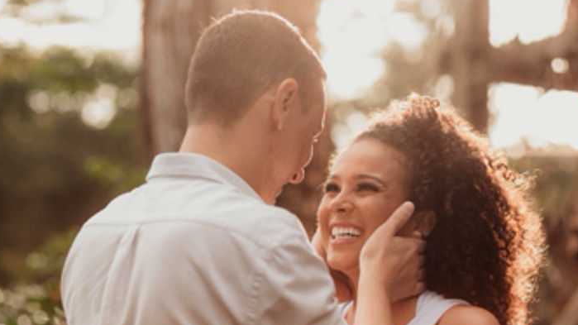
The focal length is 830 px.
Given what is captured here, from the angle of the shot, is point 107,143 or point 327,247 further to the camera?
point 107,143

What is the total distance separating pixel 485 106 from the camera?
561 cm

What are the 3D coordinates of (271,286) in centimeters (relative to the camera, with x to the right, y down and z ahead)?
(-4, 26, 170)

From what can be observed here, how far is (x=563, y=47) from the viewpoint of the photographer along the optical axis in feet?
16.2

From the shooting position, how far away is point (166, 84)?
5.88m

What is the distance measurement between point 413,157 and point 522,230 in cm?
50

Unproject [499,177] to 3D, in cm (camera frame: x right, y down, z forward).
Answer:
(72, 5, 282)

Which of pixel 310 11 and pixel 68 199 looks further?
pixel 68 199

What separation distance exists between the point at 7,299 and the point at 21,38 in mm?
4334

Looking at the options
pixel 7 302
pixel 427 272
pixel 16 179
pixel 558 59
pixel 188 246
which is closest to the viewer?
pixel 188 246

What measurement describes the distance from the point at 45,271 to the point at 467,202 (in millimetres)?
6275

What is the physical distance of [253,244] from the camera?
171 centimetres

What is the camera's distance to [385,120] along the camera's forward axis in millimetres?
2804

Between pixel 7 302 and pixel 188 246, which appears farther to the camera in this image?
pixel 7 302

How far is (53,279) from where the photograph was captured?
818 cm

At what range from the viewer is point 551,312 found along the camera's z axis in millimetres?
9267

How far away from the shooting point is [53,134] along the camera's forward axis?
30326mm

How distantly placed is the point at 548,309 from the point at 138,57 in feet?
20.9

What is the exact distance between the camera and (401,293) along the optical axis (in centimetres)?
255

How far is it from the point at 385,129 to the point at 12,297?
22.5 ft

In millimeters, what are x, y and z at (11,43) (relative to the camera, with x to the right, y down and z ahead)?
(-3874, -1665, 11619)

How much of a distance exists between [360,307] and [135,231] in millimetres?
731

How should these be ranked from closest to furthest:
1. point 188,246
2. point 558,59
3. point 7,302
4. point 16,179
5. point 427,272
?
point 188,246 → point 427,272 → point 558,59 → point 7,302 → point 16,179
